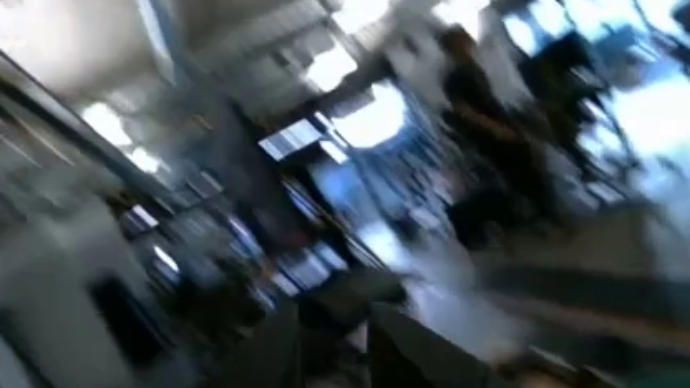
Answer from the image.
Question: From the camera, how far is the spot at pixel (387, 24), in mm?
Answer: around 4956 mm

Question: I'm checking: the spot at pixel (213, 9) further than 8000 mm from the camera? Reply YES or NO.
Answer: NO

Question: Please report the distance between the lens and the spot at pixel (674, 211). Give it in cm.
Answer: around 361.4 cm

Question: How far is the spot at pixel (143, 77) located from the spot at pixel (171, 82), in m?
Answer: around 0.299 m

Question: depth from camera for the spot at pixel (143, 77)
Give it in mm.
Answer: around 4397 mm

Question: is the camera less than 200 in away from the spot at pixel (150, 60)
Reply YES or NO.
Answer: YES

